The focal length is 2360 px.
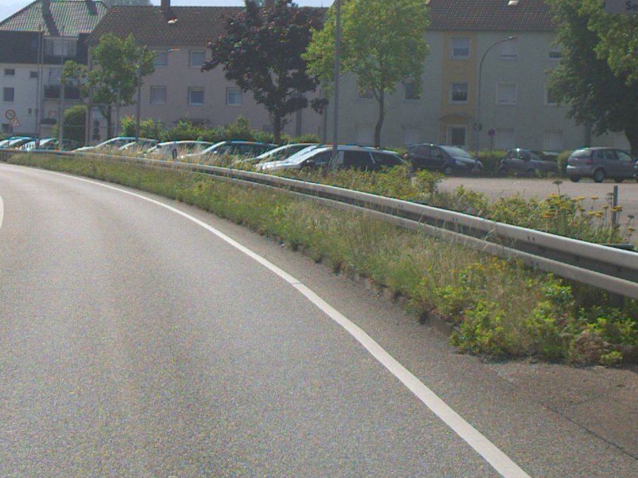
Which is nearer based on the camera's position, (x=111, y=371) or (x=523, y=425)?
(x=523, y=425)

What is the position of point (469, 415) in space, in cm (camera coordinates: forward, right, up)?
(1332, 84, -99)

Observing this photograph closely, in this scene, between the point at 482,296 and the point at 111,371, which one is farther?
the point at 482,296

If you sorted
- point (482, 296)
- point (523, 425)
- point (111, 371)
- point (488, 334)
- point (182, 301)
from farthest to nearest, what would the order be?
point (182, 301) > point (482, 296) > point (488, 334) > point (111, 371) > point (523, 425)

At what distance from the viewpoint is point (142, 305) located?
2166cm

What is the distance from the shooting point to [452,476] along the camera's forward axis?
10980 mm

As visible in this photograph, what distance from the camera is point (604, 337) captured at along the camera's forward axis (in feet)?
54.3

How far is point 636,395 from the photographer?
14.7 metres

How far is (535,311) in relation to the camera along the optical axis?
17.4m

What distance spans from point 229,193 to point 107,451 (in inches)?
1476

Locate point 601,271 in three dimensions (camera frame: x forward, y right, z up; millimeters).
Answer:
(16847, 2004, -225)

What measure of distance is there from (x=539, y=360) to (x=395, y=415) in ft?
10.3

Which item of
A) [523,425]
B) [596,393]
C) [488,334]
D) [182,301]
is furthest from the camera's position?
[182,301]

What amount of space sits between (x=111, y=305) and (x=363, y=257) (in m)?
5.11

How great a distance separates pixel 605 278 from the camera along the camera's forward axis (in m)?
16.5

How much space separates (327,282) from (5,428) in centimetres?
1273

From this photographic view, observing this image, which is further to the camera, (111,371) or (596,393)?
(111,371)

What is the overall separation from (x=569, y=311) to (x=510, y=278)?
1699 mm

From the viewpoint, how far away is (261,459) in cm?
1144

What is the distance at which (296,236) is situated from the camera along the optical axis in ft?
112

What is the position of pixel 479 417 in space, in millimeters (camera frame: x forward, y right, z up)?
(13350, 899, -995)

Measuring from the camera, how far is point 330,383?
15148mm

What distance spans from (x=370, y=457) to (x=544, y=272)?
25.6 ft
